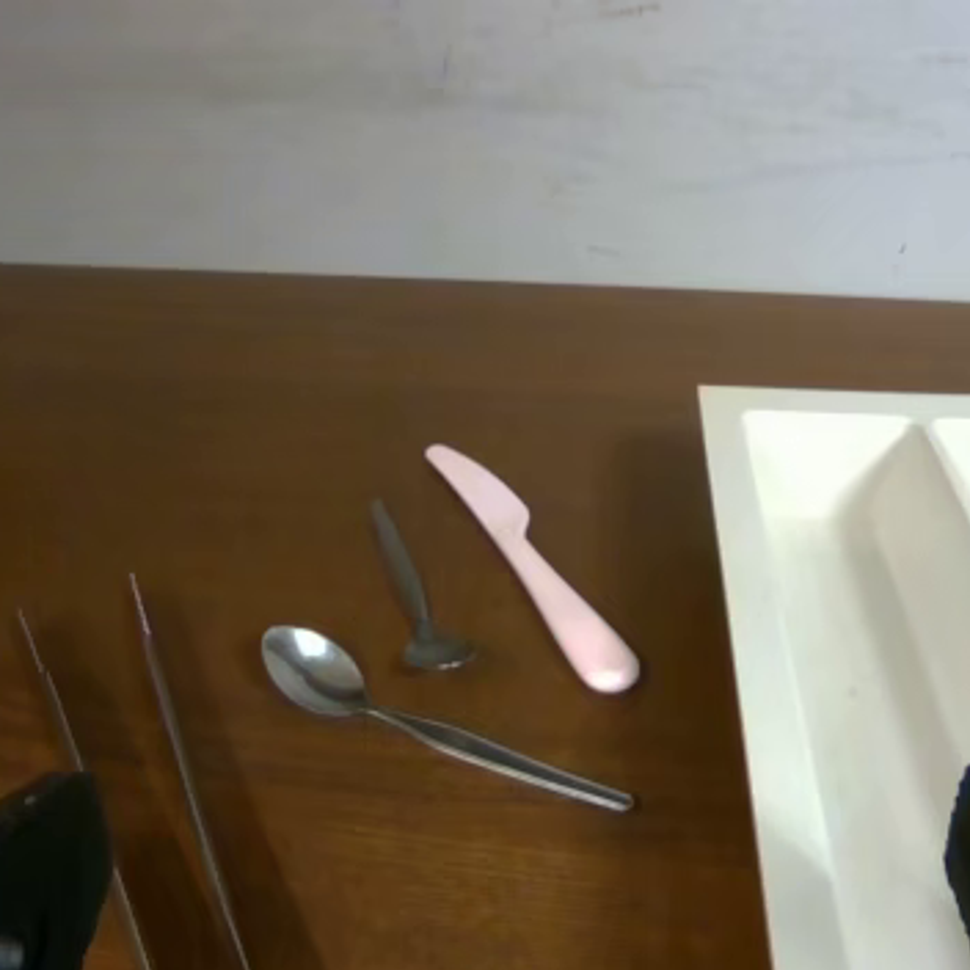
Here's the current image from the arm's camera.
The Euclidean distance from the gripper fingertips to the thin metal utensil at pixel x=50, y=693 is 11 inches.
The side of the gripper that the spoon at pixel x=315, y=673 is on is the left.
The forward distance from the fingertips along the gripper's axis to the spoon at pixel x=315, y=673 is 8 inches.
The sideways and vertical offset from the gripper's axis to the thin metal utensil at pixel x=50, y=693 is 7 inches to the left and 5 inches down.
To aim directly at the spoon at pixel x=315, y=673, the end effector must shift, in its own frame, down.
